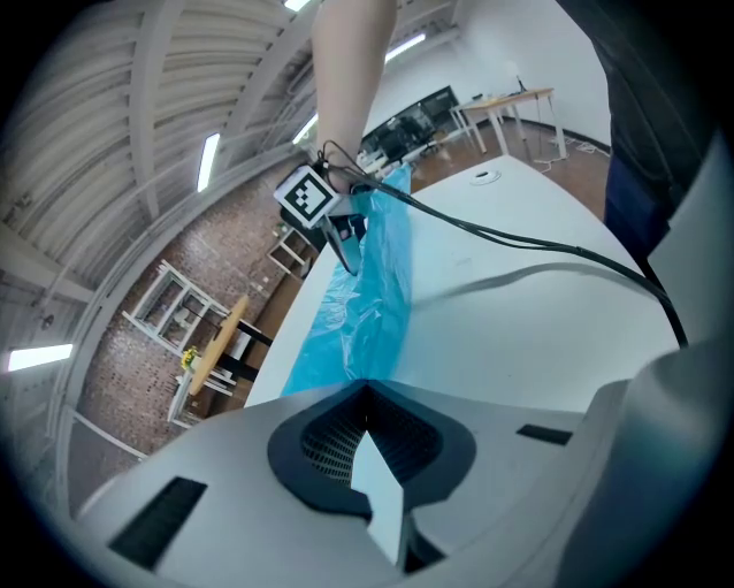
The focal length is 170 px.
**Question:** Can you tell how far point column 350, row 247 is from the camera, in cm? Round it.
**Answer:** 28

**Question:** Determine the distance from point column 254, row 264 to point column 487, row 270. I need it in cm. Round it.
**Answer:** 421

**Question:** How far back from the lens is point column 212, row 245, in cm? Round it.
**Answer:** 272

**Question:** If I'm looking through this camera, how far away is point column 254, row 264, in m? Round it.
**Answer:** 3.41

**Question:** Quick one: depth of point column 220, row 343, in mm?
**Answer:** 988

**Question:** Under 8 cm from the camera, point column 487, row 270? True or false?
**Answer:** false

